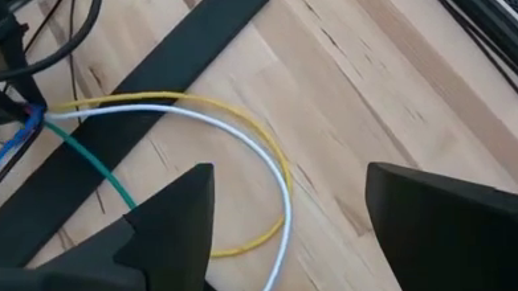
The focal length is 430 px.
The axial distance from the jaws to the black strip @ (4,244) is 19.4 centimeters.
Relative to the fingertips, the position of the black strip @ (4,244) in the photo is lower.
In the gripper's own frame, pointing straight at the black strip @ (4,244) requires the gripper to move down.
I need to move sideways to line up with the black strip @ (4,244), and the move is 21.4 centimeters left.
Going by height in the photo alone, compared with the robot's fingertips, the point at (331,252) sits lower.
